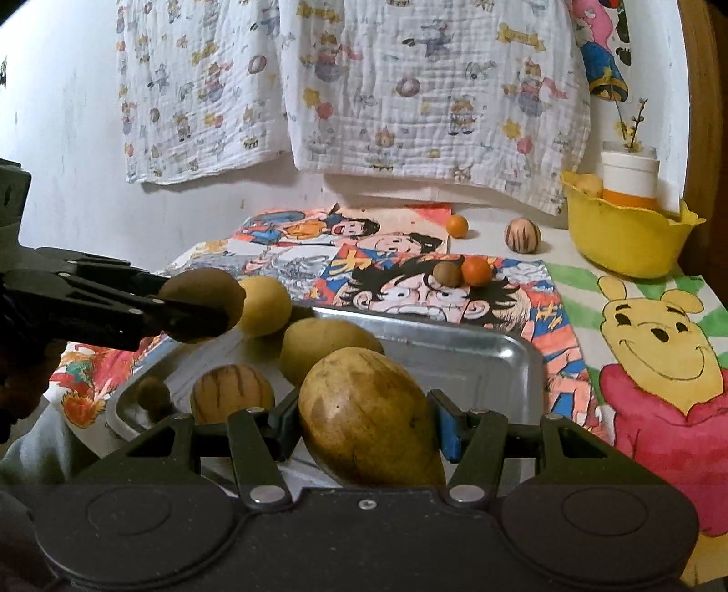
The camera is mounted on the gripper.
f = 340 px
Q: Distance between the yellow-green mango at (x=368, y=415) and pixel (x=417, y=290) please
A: 10.2 in
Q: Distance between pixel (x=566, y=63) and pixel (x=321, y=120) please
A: 14.8 in
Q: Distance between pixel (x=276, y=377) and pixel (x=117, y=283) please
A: 5.7 in
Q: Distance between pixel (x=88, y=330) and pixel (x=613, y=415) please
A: 12.1 in
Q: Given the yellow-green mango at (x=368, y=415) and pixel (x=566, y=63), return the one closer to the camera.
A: the yellow-green mango at (x=368, y=415)
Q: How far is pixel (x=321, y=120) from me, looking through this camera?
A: 17.9 in
